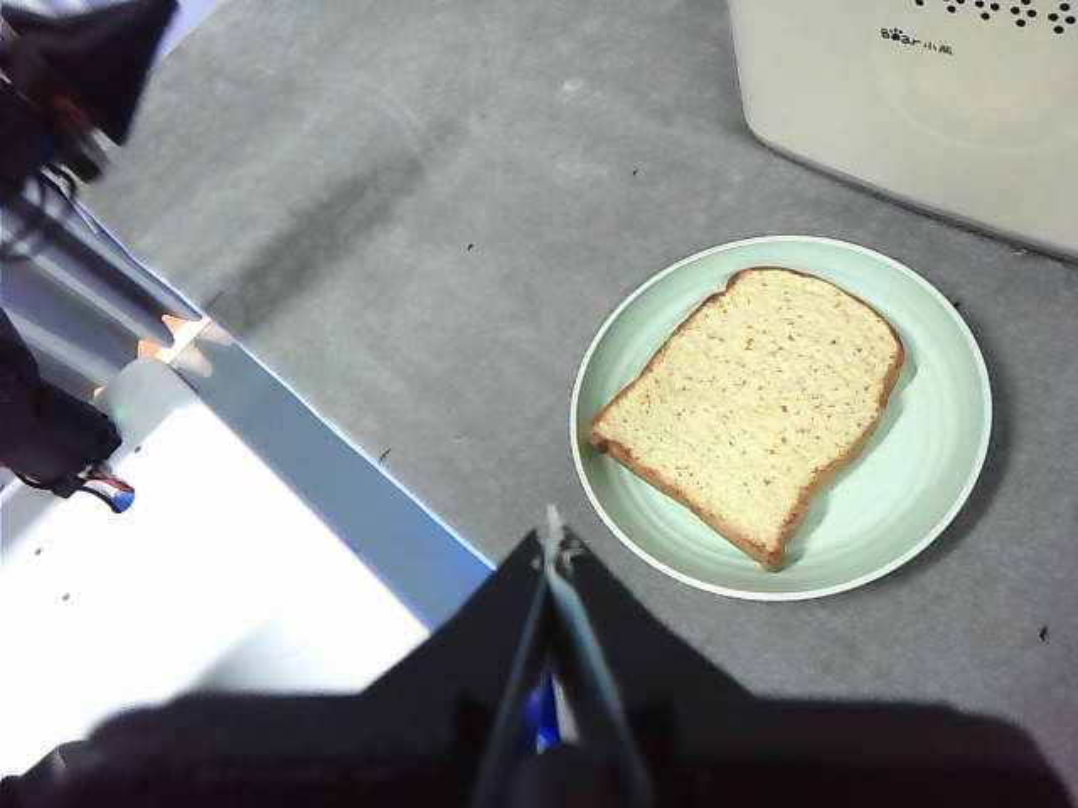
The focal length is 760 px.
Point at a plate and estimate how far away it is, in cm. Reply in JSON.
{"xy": [893, 500], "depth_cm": 35.6}
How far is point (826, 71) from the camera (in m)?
0.372
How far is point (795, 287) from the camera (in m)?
0.404
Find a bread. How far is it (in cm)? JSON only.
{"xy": [762, 396], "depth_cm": 38.0}
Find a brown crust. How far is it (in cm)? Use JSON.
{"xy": [768, 559], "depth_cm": 34.7}
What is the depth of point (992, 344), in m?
0.378
